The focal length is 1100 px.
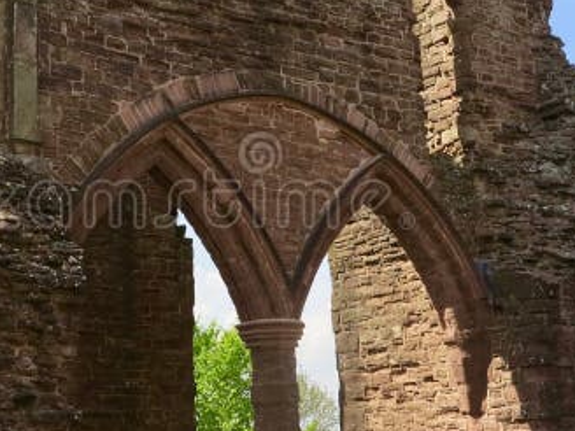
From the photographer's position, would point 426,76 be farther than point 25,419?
Yes

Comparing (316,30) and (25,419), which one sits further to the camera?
(316,30)

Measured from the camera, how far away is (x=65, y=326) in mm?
7813

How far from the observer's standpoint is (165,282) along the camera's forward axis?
1375 cm

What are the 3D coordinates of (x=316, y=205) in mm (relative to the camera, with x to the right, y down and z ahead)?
(302, -109, 12063)

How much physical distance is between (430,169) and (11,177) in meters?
5.30

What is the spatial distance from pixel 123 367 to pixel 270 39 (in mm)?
4664

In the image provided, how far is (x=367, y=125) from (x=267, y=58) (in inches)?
52.4

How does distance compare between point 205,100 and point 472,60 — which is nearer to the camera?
point 205,100

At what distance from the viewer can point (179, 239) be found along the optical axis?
45.9ft

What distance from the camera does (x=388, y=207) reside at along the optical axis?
1192 centimetres

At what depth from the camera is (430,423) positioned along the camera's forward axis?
490 inches

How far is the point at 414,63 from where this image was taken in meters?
12.1

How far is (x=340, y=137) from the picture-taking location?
1243cm

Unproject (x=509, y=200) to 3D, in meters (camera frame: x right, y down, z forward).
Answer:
(2.34, -0.17, 12.12)

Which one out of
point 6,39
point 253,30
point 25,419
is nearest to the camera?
point 25,419

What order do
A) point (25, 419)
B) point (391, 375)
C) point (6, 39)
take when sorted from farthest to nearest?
point (391, 375) → point (6, 39) → point (25, 419)

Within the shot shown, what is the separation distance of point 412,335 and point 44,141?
5353 millimetres

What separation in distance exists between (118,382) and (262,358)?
8.16 ft

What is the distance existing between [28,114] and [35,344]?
2.19m

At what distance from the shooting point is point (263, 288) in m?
11.6

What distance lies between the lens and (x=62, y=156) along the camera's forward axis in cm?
913

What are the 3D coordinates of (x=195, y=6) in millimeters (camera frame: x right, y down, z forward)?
(-873, -1996, 10403)
